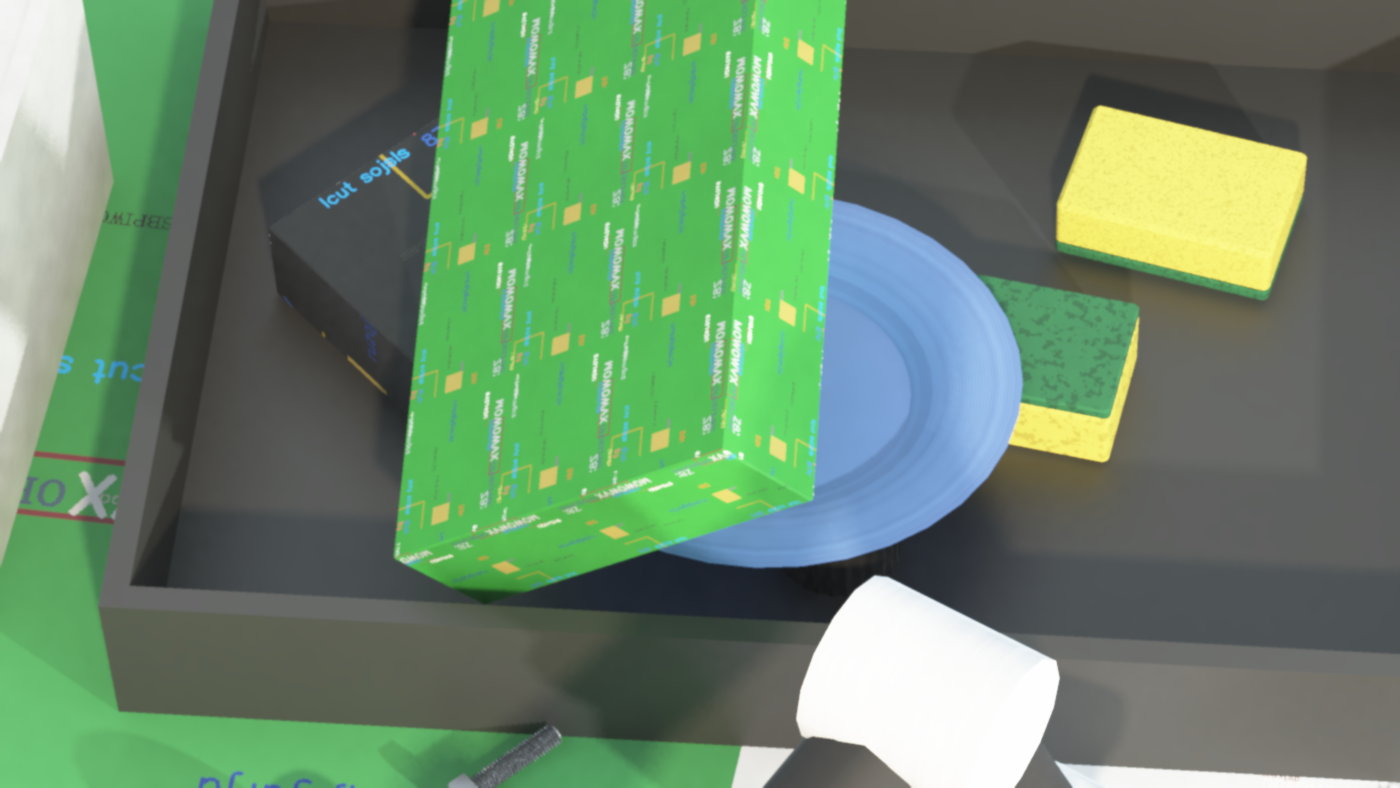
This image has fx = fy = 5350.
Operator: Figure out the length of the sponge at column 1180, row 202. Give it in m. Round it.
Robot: 0.1
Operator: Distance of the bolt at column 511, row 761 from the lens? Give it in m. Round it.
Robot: 2.2
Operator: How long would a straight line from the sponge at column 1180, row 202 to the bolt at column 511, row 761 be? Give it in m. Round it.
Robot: 0.4
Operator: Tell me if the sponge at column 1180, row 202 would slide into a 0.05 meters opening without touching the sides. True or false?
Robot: false
